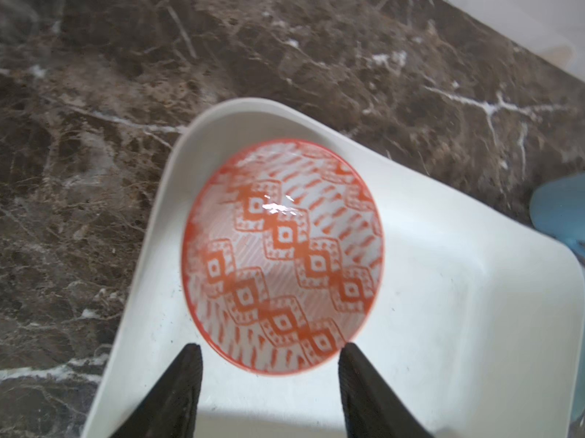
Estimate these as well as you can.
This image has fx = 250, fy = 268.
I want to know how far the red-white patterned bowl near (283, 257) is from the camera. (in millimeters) 161 mm
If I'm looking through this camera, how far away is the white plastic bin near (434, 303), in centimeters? 28.1 cm
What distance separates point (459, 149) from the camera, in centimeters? 30.3 cm
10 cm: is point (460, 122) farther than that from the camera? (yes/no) yes
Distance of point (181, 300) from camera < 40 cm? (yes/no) yes
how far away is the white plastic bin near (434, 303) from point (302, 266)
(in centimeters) 19.6 cm
